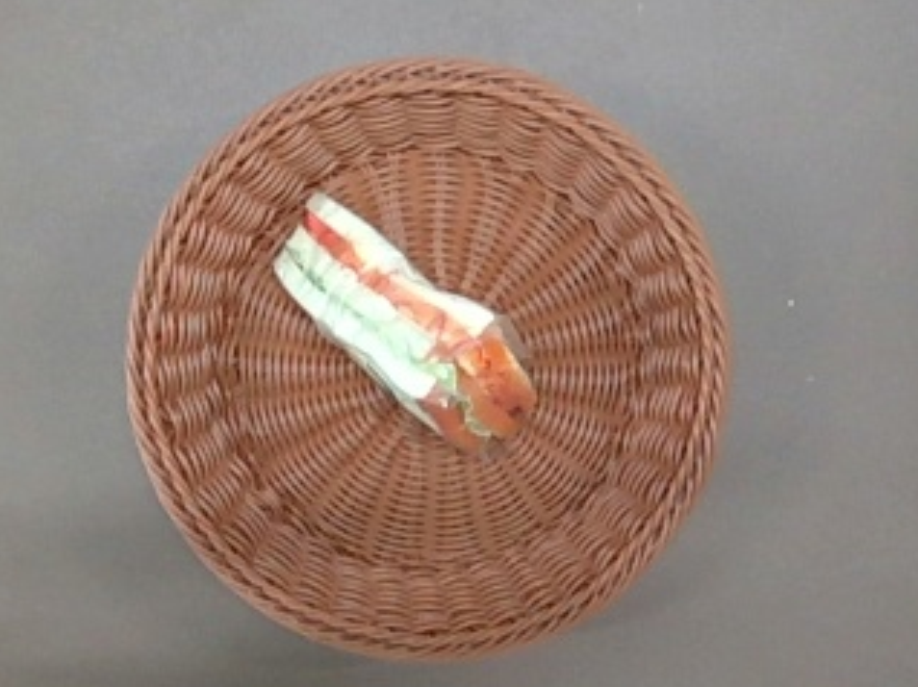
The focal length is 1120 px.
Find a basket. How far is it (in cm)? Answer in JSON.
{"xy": [235, 503], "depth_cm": 57.7}
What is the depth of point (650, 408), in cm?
57.5
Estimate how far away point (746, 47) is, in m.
0.569
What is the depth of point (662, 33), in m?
0.566
